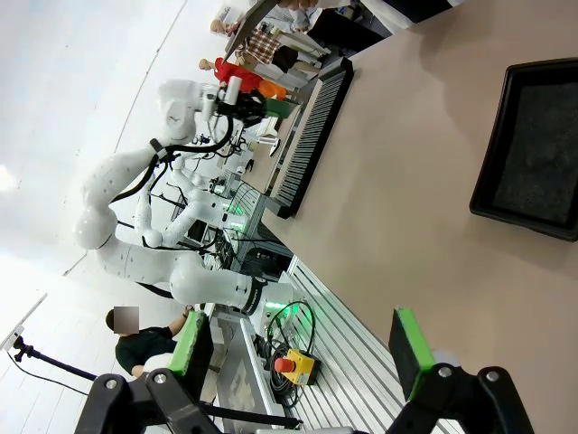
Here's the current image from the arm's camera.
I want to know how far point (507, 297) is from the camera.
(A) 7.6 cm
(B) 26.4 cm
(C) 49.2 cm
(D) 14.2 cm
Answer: (B)
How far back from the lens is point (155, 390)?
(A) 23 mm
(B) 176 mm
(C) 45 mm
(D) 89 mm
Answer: (D)
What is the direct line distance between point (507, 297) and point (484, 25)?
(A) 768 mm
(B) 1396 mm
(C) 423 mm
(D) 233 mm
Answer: (C)
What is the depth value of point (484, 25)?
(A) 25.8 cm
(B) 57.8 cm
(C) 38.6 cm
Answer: (C)
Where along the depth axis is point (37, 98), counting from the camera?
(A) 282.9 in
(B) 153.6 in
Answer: (B)
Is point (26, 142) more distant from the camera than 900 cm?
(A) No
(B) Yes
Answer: (A)
